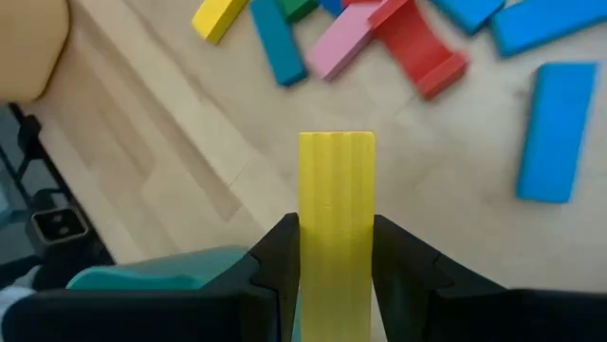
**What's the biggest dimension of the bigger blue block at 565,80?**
0.074 m

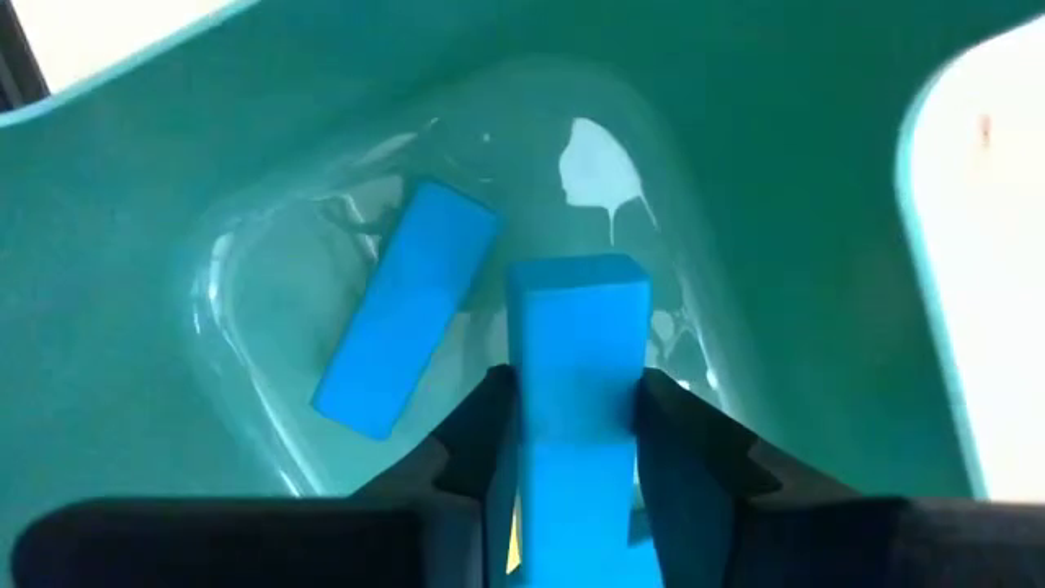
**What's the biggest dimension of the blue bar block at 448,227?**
0.074 m

